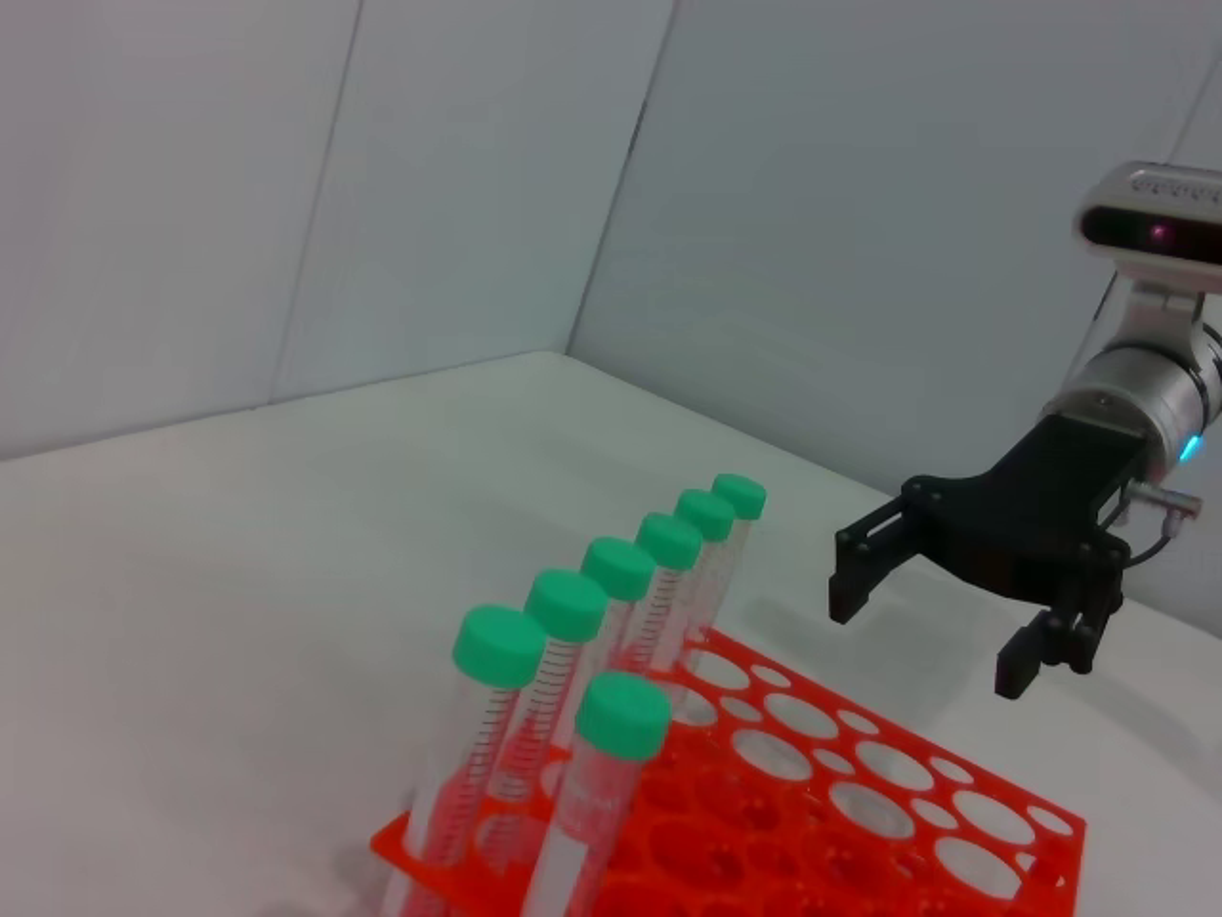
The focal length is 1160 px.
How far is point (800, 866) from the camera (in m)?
0.374
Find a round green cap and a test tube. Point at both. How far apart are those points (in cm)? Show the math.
Round green cap: pixel (566, 600), depth: about 29.9 cm
Test tube: pixel (625, 711), depth: about 25.5 cm
Offset across the image: about 2.4 cm
Depth offset = 29.9 - 25.5 = 4.4 cm
Distance = sqrt(offset across the image^2 + depth offset^2) = sqrt(2.4^2 + 4.4^2) = 5.0 cm
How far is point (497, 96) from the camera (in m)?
0.756
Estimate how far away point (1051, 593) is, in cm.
48.1
